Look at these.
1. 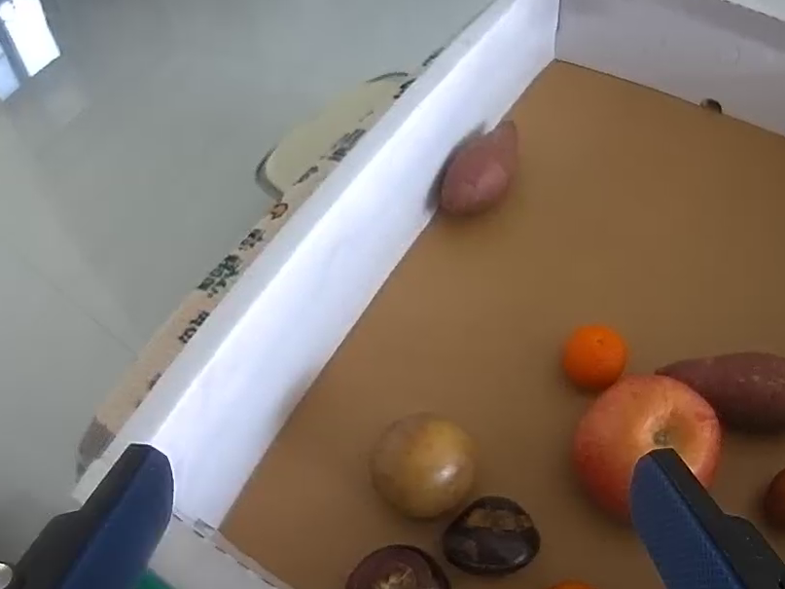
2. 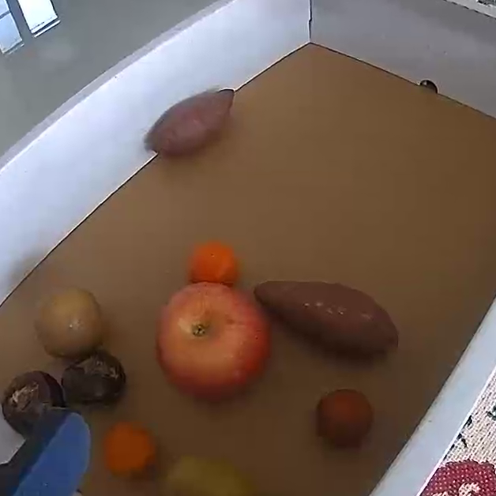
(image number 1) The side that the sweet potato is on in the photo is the right.
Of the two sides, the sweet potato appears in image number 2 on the right.
